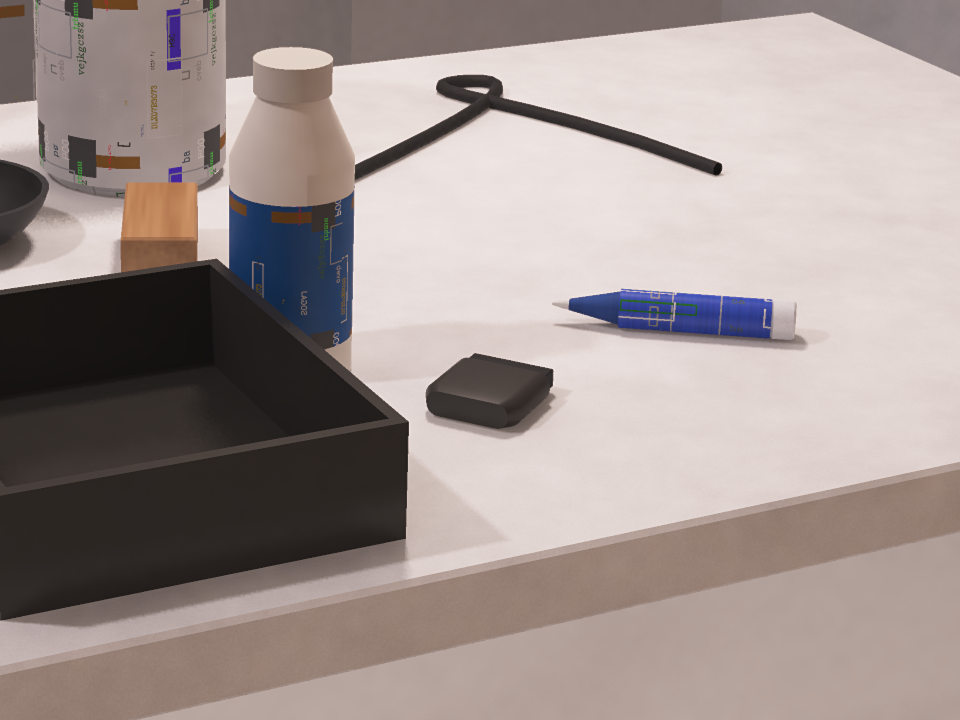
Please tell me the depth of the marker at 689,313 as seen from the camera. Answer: Around 1067 mm.
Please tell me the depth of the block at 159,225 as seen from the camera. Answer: Around 1098 mm.
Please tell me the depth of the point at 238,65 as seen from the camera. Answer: Around 3523 mm.
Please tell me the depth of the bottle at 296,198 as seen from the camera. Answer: Around 979 mm.
